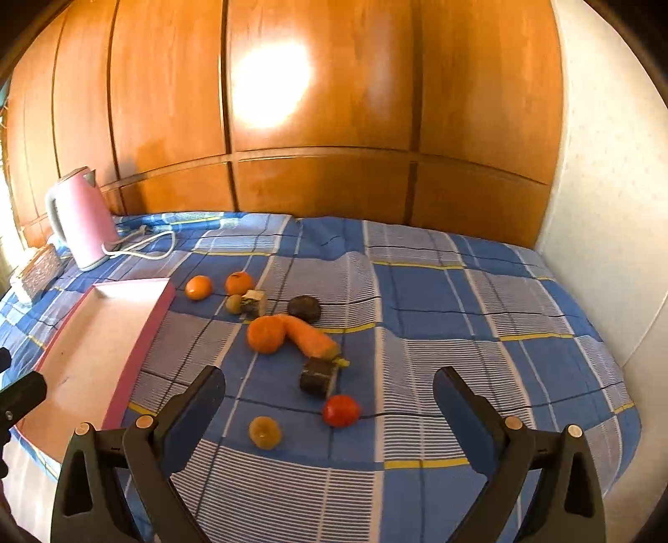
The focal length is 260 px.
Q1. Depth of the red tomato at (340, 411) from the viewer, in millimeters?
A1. Close to 194 mm.

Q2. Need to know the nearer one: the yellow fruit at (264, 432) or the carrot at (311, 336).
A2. Closer: the yellow fruit

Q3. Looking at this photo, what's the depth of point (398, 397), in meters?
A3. About 0.216 m from the camera.

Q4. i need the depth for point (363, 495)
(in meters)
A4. Close to 0.151 m.

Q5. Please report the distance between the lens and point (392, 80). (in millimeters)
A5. 357 mm from the camera.

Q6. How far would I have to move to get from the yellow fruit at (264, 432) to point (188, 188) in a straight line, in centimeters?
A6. Looks like 57.7 cm.

